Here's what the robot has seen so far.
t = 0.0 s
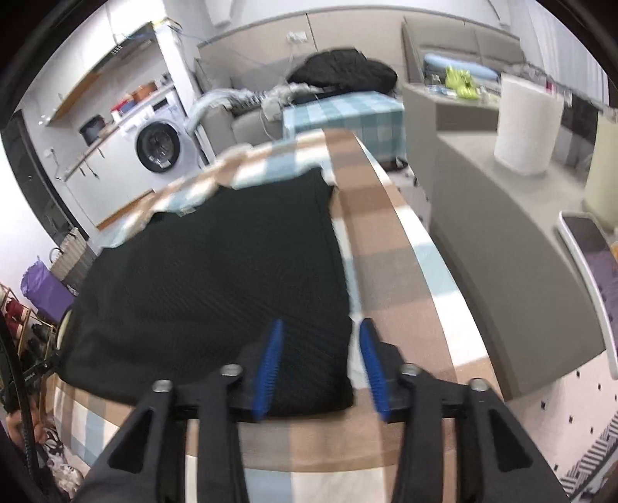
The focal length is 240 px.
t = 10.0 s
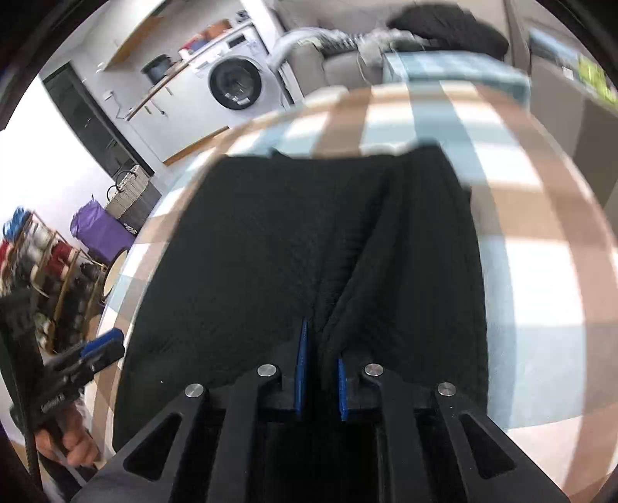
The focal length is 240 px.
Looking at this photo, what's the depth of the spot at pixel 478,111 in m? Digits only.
0.234
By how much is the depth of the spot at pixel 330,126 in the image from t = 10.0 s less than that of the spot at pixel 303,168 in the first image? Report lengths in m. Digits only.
0.089
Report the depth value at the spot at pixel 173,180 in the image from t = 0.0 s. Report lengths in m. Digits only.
1.911
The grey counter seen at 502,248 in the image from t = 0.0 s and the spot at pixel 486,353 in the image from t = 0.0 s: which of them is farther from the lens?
grey counter seen at 502,248 in the image from t = 0.0 s
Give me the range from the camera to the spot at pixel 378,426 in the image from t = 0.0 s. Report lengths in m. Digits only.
0.136
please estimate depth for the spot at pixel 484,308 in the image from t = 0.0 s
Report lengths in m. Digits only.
0.274
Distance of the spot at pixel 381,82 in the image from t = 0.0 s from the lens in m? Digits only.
1.244
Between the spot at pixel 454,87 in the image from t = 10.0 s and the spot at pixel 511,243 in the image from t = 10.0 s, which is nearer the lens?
spot at pixel 511,243 in the image from t = 10.0 s
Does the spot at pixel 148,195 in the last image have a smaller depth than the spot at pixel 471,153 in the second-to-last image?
nope
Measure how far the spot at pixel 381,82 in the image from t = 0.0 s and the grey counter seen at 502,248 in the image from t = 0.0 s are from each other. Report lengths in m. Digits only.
1.649
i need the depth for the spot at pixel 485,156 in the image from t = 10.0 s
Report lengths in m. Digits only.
0.187
